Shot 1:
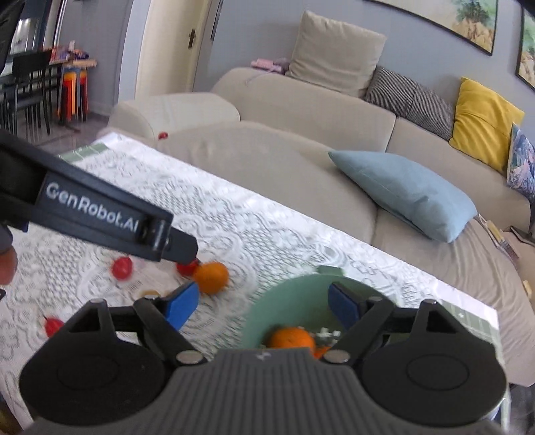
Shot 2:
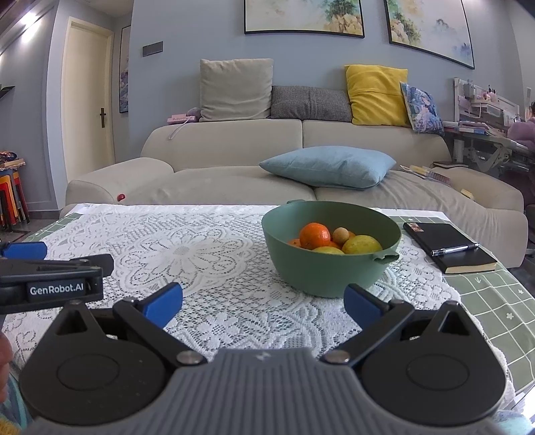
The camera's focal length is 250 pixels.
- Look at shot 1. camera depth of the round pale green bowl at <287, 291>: 25.2 cm
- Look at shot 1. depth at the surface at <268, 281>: 35.5 cm
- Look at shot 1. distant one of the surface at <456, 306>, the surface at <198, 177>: The surface at <198, 177>
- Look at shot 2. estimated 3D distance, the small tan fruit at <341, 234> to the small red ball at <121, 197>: 86.8 cm
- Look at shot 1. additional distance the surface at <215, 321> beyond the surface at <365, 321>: 20.6 cm
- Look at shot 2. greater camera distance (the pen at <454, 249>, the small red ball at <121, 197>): The small red ball
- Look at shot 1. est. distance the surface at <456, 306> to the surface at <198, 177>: 64.2 cm
